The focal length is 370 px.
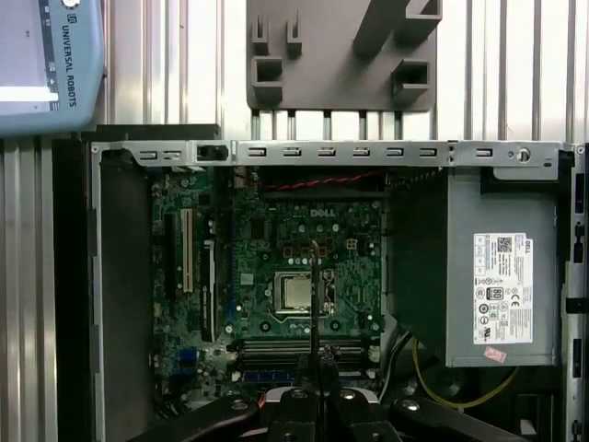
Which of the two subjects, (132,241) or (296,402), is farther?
(132,241)

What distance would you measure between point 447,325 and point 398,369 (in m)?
0.178

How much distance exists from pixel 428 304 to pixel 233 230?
20.5 cm

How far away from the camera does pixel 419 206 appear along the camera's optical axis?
30.5 cm

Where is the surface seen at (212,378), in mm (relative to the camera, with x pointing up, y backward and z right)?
(-164, -388, -87)

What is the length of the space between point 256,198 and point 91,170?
7.10 inches

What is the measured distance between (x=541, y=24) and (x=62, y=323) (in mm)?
547

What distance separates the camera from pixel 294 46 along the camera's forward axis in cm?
37.8

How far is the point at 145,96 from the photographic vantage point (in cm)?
39.6

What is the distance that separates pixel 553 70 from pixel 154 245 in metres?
0.484

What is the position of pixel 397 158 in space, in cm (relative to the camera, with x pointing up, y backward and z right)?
(4.3, -23.5, 6.7)

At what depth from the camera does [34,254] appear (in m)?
0.396

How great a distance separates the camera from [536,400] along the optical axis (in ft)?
0.844

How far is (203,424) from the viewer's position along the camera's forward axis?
9.8cm

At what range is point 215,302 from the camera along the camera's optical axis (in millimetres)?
317

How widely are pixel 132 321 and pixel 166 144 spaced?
0.561ft

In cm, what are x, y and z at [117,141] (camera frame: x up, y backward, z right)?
(5.5, -23.4, -11.4)

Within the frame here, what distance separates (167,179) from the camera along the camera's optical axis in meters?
0.384

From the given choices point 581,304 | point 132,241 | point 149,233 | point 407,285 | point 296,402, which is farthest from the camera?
point 149,233

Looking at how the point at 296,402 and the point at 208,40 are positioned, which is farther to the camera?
the point at 208,40

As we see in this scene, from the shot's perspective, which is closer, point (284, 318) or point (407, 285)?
point (407, 285)

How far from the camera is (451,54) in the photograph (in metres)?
0.405

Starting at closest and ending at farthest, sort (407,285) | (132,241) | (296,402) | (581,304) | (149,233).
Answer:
(296,402), (581,304), (132,241), (407,285), (149,233)
